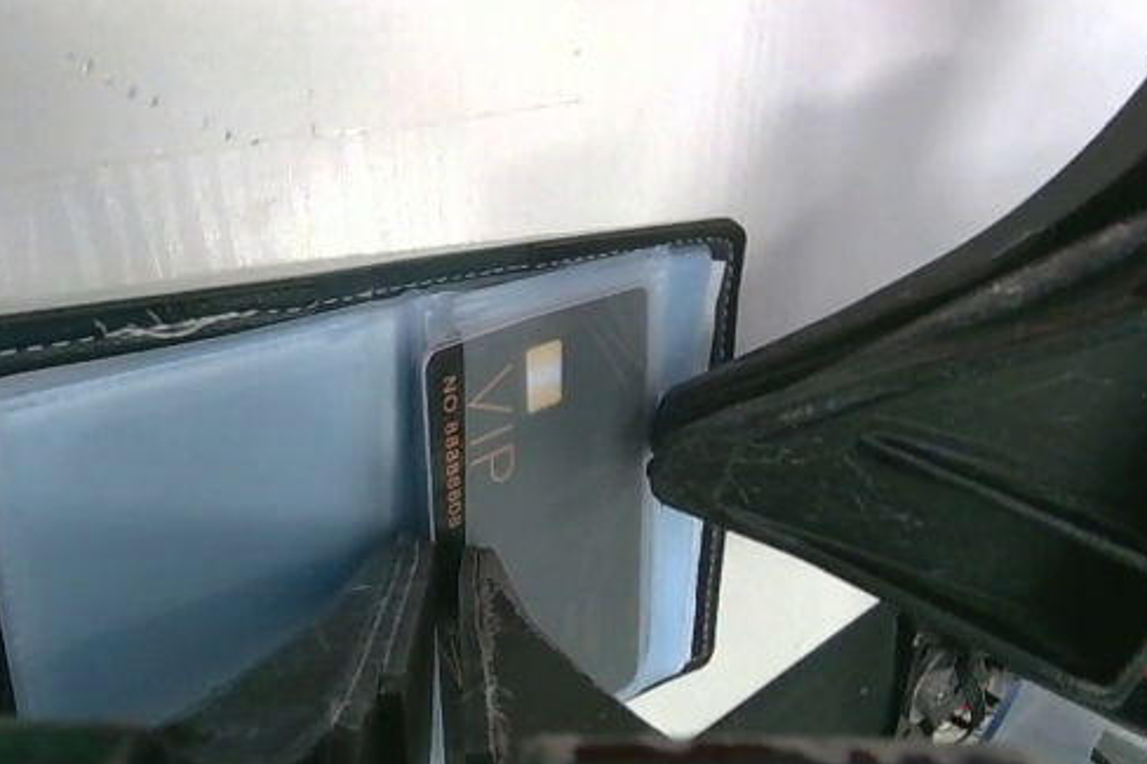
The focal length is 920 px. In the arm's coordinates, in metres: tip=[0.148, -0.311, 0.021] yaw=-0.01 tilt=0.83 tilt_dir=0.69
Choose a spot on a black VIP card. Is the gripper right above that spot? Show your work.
Black VIP card: at (537, 400)
Where the gripper would land: (406, 529)
Offset right in the image ≈ 0.023 m
Offset up in the image ≈ 0.020 m
Image right, in the arm's axes = (cos(yaw), sin(yaw)) = (cos(-0.01), sin(-0.01)) = (1.000, -0.010)
Image up, in the arm's axes = (-sin(yaw), cos(yaw)) = (0.010, 1.000)
Move = offset right × image right + offset up × image up = 0.023 × (1.000, -0.010) + 0.020 × (0.010, 1.000) = (0.023, 0.020) m
Goal = tip + move = (0.148, -0.311) + (0.023, 0.020) = (0.171, -0.291) m
Distance to move = √(0.023² + 0.020²) = 0.030 m
Lined up (within 0.02 m)? 0.030 ≥ 0.02, so no
